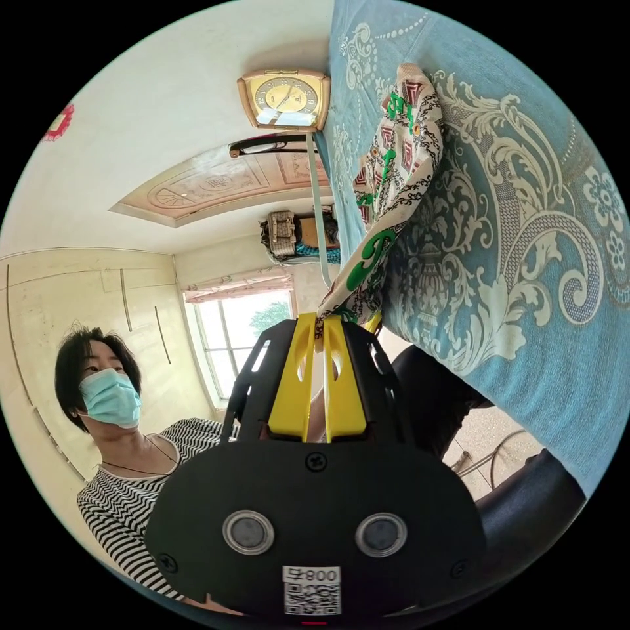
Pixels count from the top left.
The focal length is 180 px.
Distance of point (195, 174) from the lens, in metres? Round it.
Approximately 0.98 m.
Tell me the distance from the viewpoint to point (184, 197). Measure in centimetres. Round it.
Close to 126 cm.
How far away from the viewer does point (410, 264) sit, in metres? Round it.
Maybe 0.27 m.
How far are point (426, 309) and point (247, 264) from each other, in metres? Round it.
It's about 3.04 m.
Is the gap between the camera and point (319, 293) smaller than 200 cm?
no
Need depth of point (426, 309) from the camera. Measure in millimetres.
Approximately 246 mm.
